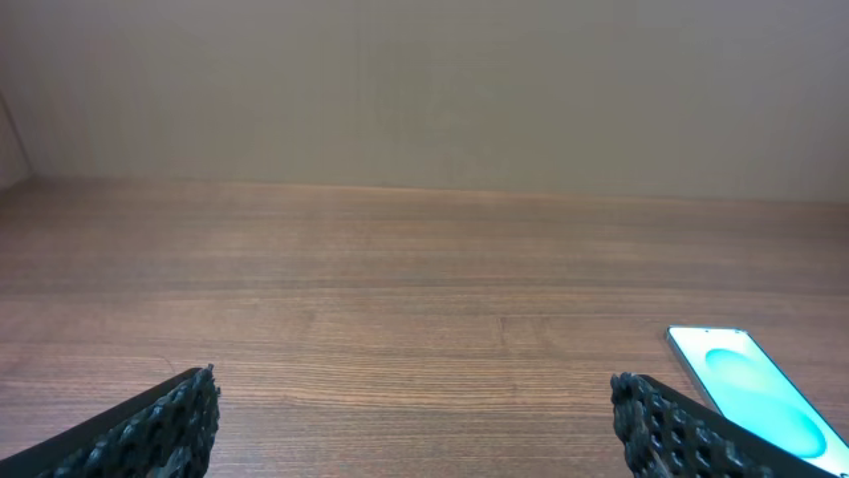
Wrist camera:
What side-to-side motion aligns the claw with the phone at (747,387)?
That's 241 mm to the right.

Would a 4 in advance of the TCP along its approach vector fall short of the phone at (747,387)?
Yep.

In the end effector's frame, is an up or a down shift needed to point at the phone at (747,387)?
It's down.

